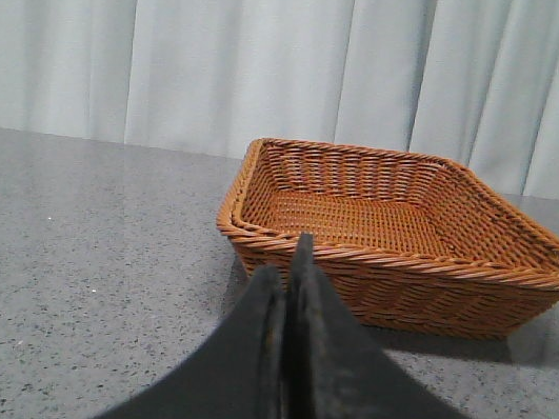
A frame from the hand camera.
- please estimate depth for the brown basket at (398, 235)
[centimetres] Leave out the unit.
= 49.6
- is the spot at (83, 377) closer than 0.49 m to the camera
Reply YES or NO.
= YES
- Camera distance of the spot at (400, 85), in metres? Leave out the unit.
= 0.750
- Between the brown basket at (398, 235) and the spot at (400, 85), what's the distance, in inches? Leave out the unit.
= 13.1
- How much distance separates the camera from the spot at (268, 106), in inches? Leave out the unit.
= 30.1
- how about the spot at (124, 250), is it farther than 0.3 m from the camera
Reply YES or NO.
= YES
